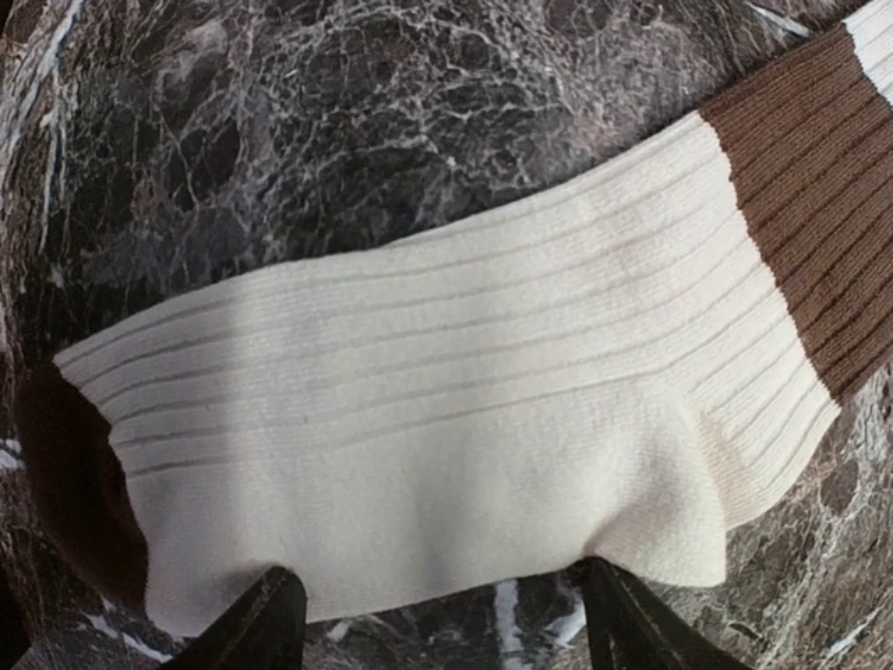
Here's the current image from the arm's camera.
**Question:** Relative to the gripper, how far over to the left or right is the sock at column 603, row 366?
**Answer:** From here, 2.9 centimeters to the right.

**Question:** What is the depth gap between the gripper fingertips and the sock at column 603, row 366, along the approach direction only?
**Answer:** 1.5 centimeters more.

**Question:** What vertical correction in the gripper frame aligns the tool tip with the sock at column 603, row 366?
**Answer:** The gripper should go 4.6 centimeters up.

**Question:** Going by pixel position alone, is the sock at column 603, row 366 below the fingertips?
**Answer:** No.

